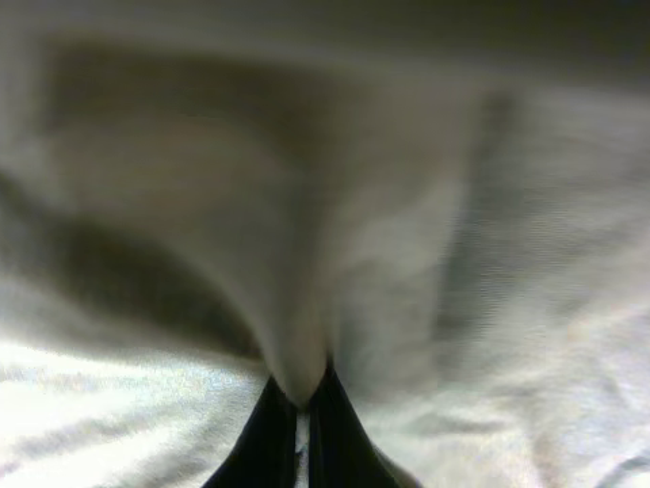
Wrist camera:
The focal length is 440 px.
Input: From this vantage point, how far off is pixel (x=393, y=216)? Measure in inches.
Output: 3.6 inches, roughly.
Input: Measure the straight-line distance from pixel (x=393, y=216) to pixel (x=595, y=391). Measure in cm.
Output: About 7.1 centimetres.
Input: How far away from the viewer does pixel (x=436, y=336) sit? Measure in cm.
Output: I'd say 10.3 centimetres.
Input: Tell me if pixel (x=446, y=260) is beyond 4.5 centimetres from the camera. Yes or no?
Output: yes
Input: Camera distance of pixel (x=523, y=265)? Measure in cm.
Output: I'd say 9.7 centimetres.
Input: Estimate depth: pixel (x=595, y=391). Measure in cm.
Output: 11.2 centimetres from the camera.
